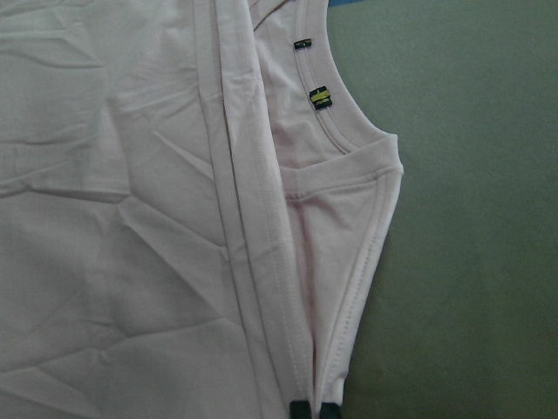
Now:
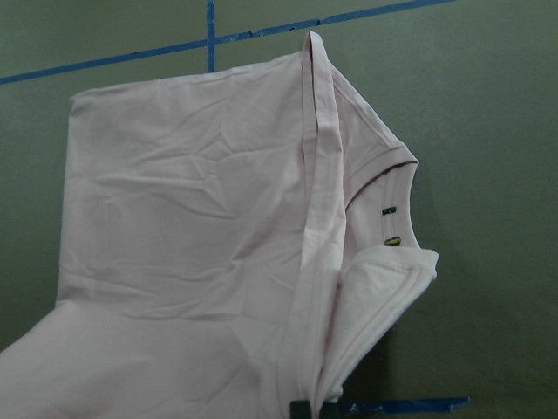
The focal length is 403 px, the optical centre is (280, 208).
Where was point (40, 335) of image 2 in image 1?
out of view
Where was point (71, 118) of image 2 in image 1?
out of view
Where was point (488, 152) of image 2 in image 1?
out of view
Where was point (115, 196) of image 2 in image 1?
out of view
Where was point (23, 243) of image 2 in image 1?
out of view
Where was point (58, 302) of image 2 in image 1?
out of view
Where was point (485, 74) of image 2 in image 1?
out of view
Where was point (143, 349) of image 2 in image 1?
out of view
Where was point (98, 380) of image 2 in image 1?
out of view
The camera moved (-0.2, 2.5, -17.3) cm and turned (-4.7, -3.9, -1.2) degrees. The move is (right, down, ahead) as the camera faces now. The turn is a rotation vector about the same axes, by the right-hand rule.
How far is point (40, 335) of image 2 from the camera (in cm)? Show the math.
In image 1: out of view, so can't triangulate
Estimated depth ≈ 37.5 cm
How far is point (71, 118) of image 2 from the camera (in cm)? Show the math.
In image 1: out of view, so can't triangulate
Estimated depth ≈ 48.0 cm
